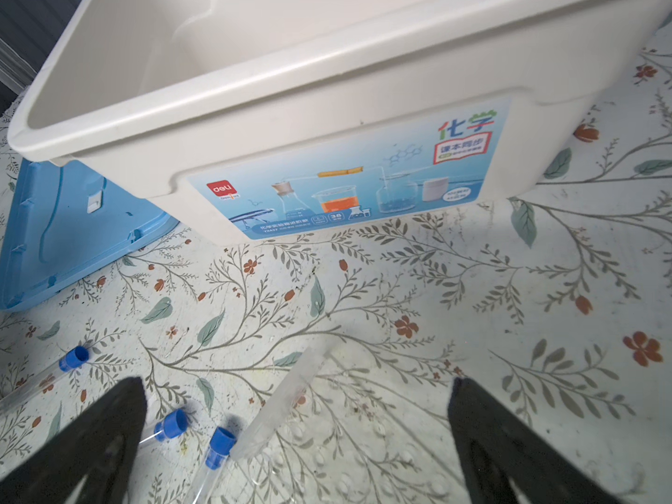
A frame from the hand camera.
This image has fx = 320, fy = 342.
Prompt: To grab the blue plastic lid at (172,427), should the gripper head left or right in the camera's view?
[a] left [b] right
Response: [a]

Prompt: Does dragging the test tube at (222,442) rightward take it away from the middle of the image?
[a] no [b] yes
Response: [a]

Prompt: To move the test tube toward the middle of the image, do I slide it left or right?
[a] right [b] left
Response: [a]

